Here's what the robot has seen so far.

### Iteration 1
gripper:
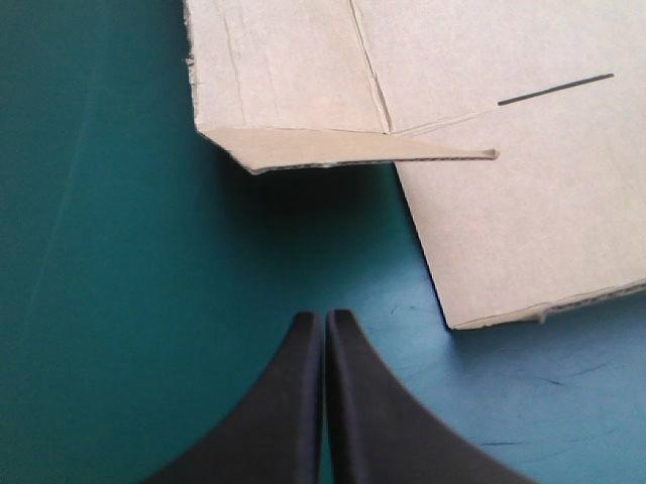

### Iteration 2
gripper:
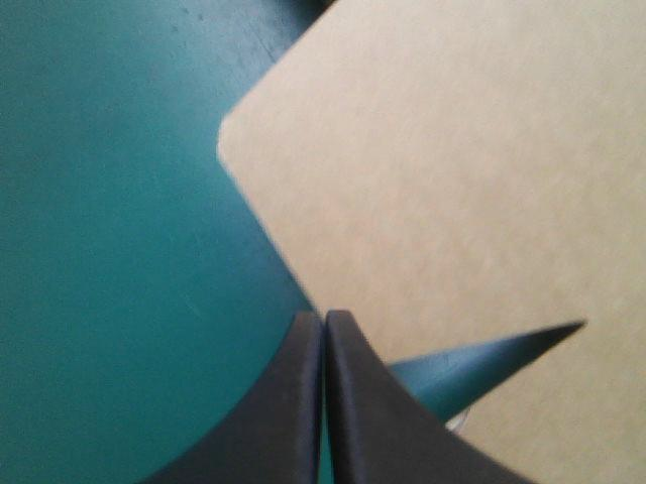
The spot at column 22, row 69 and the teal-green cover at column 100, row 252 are 11.5 cm apart.
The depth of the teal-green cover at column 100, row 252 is 26.2 cm.
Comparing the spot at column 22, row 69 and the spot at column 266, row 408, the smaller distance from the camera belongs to the spot at column 266, row 408.
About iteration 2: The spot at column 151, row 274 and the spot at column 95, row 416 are 7.3 cm apart.
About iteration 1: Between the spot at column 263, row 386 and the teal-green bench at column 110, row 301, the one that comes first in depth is the spot at column 263, row 386.
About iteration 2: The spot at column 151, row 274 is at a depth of 25.9 cm.
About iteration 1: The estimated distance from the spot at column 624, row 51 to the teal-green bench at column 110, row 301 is 27.4 cm.
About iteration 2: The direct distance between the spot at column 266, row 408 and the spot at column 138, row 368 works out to 19.8 cm.
